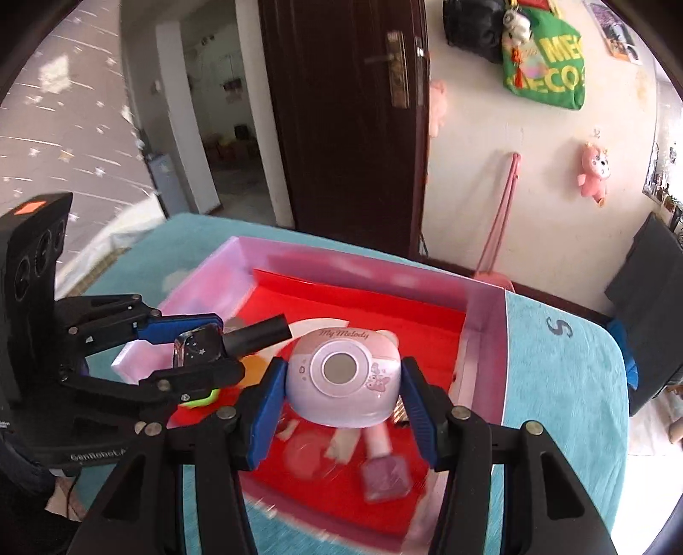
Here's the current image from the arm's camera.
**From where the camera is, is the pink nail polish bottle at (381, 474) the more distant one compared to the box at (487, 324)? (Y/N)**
N

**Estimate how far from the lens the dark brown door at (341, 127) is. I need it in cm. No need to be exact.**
~83 cm

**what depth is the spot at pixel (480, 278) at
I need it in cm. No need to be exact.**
~115 cm

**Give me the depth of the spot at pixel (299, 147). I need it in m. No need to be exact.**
~1.07 m

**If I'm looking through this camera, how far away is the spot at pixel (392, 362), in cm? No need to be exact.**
~10 cm

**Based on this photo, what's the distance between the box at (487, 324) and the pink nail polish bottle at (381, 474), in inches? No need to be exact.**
~7 in

